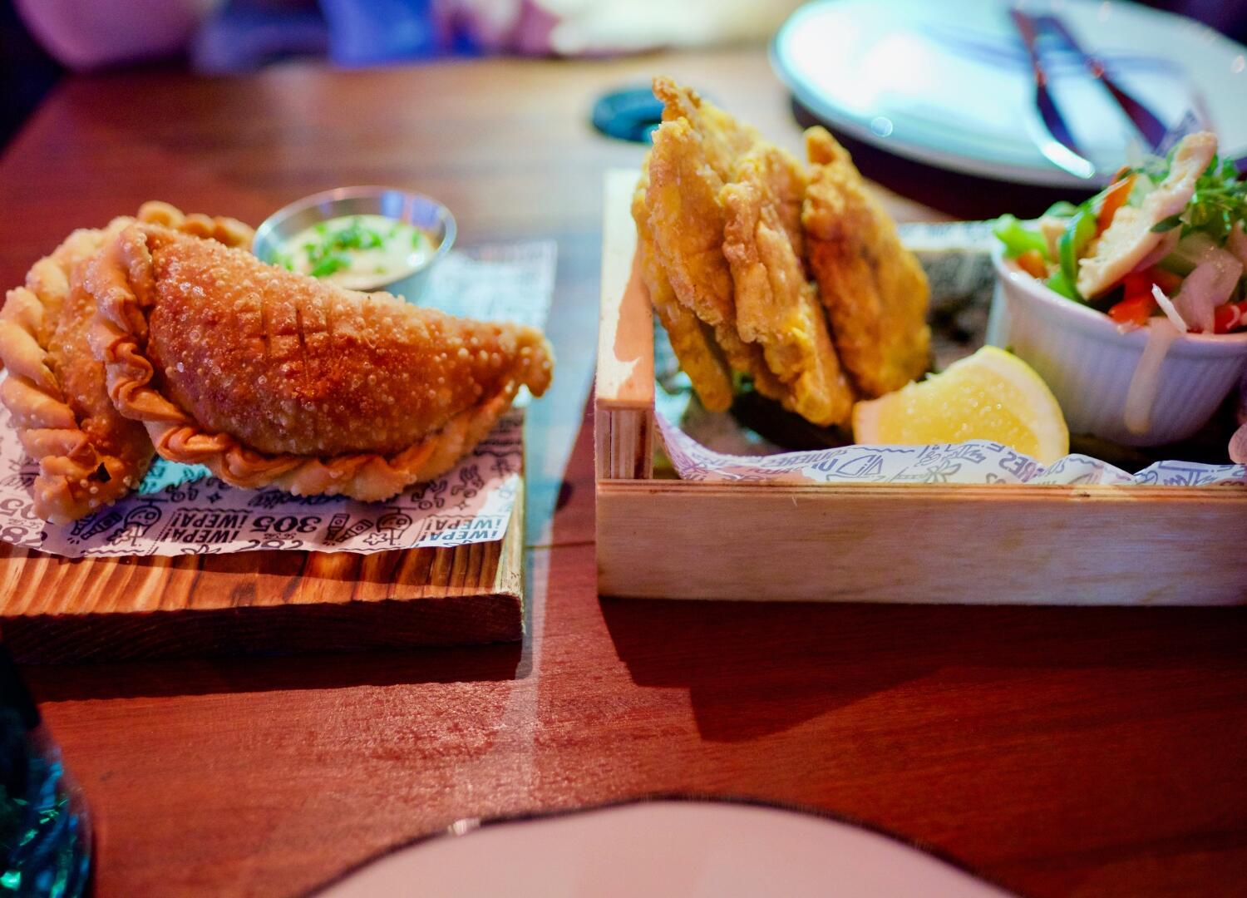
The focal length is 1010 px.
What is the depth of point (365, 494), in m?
0.27
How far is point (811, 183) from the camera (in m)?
0.29
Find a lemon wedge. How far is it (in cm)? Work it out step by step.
Position in the image: (970, 409)
Opposite edges: (853, 411), (1060, 407)
Size in the image = sqrt((1060 - 853)**2 + (411 - 407)**2) = 207 px
Actual size ~ 5.6 cm
Depth = focal length * actual size / size in the image = 1010 * 5.6 / 207 = 27.3 cm
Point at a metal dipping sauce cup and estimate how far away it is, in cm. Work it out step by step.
Position in the image: (364, 204)
Opposite edges: (264, 219), (454, 234)
Size in the image = sqrt((454 - 264)**2 + (234 - 219)**2) = 191 px
Actual size ~ 6.9 cm
Depth = focal length * actual size / size in the image = 1010 * 6.9 / 191 = 36.5 cm
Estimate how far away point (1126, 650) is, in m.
0.26
